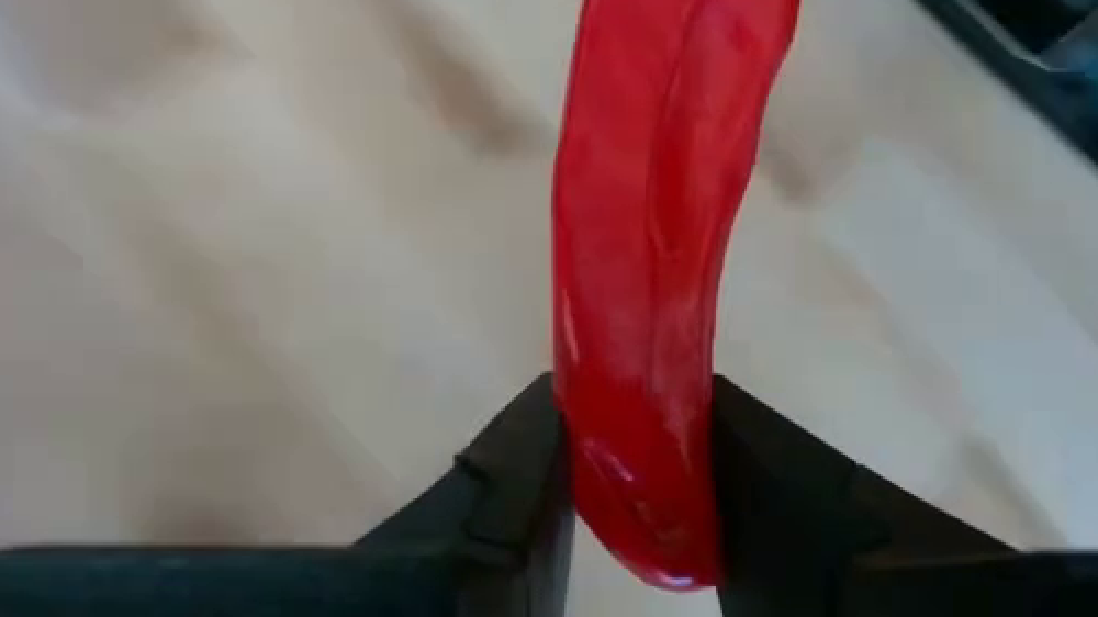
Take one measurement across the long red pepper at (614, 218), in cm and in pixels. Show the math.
True size ≈ 2.1 cm
Opposite edges: (554, 210), (728, 234)
Apparent size = √((728 - 554)² + (234 - 210)²) = 176 px
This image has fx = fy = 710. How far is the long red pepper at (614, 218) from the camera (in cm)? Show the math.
Depth = focal length · true size / apparent size = 710 · 2.1 / 176 = 8.5 cm
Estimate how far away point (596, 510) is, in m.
0.087
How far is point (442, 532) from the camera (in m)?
0.060
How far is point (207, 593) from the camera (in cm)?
3.4
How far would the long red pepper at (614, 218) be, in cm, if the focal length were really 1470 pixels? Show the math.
Depth = focal length · true size / apparent size = 1470 · 2.1 / 176 = 17.5 cm
